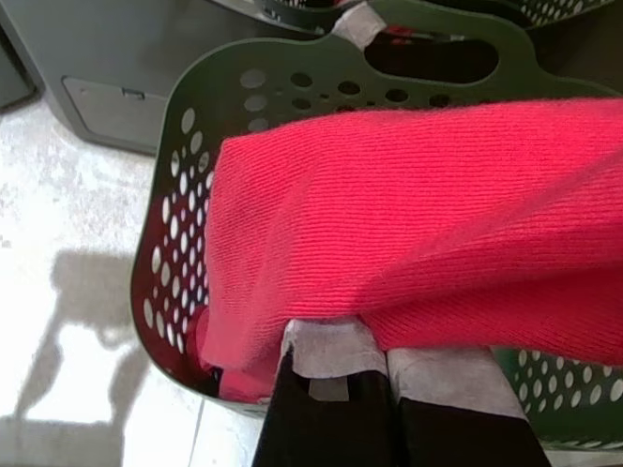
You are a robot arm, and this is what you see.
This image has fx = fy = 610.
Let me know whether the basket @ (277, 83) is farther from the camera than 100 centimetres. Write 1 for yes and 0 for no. 0
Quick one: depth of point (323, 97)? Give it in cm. I'd estimate 51.5 centimetres.
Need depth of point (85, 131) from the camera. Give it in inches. About 28.9 inches.
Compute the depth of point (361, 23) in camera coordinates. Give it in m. Around 0.441 metres.
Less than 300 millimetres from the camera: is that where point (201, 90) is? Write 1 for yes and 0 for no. 0
